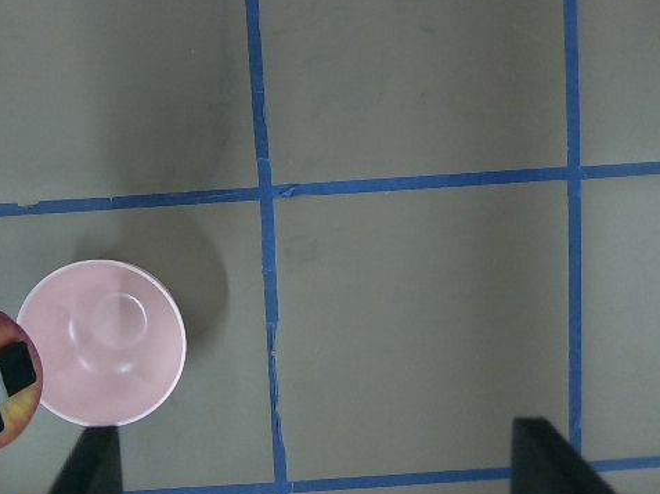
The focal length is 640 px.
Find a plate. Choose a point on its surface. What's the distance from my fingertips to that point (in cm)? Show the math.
Where the fingertips would meet: at (312, 437), depth ≈ 16.0 cm
Plate: at (103, 324), depth ≈ 50.0 cm
Forward = object depth − fingertip depth = 50.0 − 16.0 = 34.0 cm
Right of the fingertips ≈ -13.7 cm
Down from the fingertips ≈ 3.5 cm
Total distance = √(forward² + right² + down²) = √(34.0² + (-13.7)² + 3.5²) = 36.8 cm
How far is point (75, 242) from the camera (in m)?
0.496
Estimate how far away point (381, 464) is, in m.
0.517
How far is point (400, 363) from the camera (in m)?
0.507
